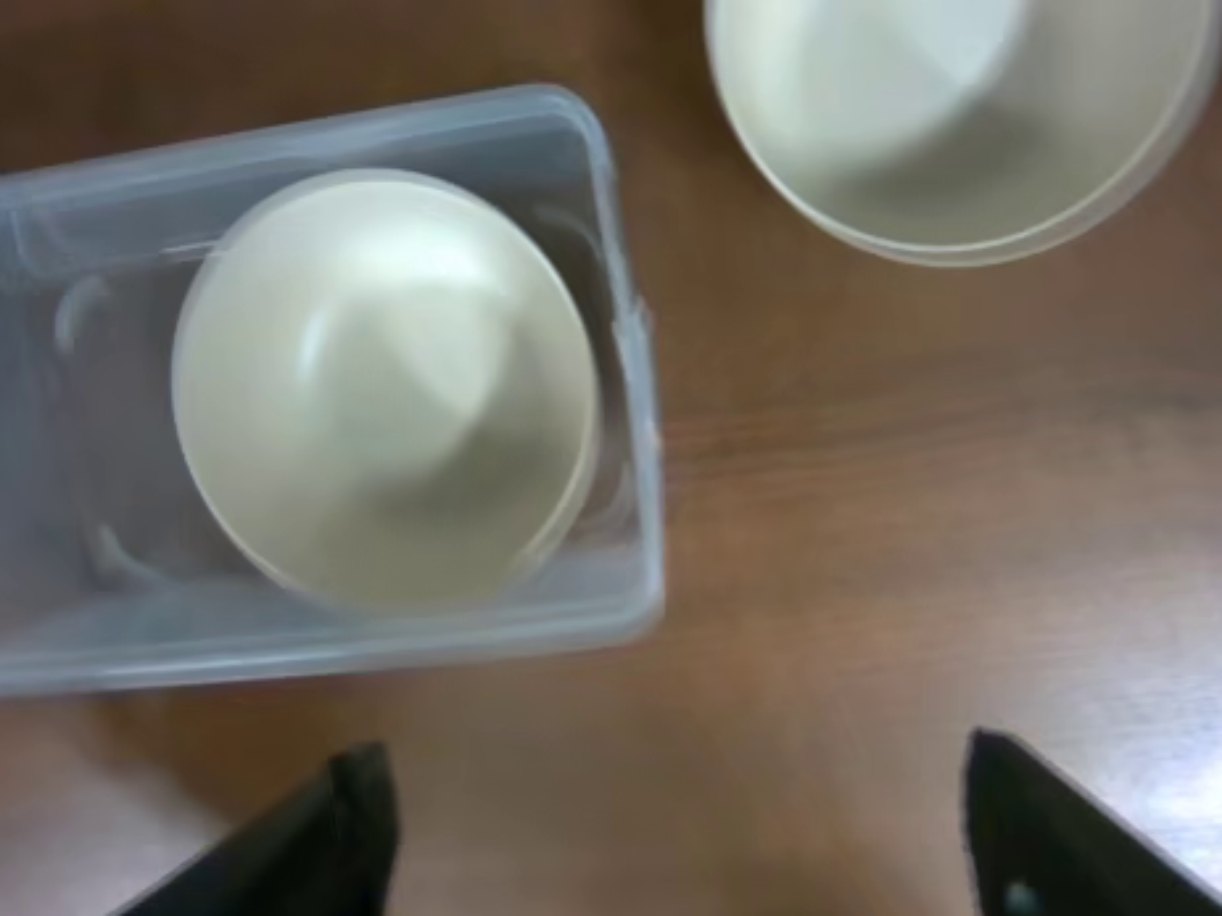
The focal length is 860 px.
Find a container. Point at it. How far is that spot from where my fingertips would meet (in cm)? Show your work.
Where the fingertips would meet: pixel (655, 786), depth ~ 9.5 cm
Container: pixel (59, 579), depth ~ 40.8 cm
Ahead = object depth - fingertip depth = 40.8 - 9.5 = 31.3 cm
Right of the fingertips ~ -28.7 cm
Down from the fingertips ~ 1.7 cm
Straight-line distance = sqrt(ahead**2 + right**2 + down**2) = sqrt(31.3**2 + (-28.7)**2 + 1.7**2) = 42.5 cm
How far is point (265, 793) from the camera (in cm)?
44.2
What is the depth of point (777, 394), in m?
0.384
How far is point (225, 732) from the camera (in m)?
0.439
